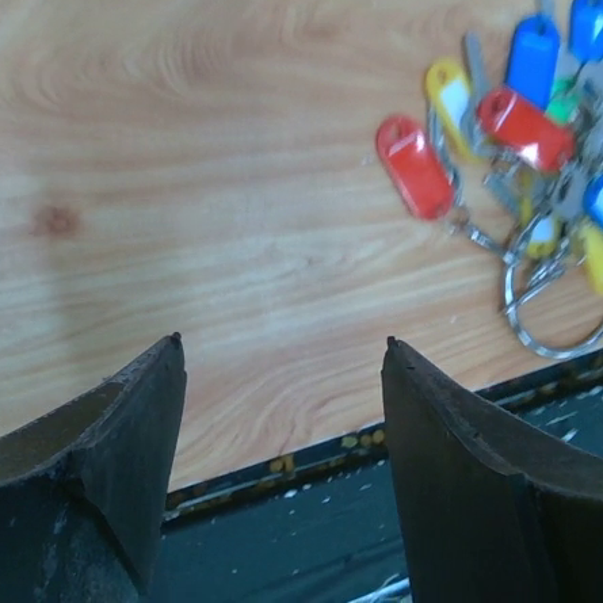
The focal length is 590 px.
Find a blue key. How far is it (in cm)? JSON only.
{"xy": [530, 71], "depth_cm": 26.5}
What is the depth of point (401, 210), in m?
0.259
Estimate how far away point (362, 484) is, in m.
0.271
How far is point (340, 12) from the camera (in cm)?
23.7
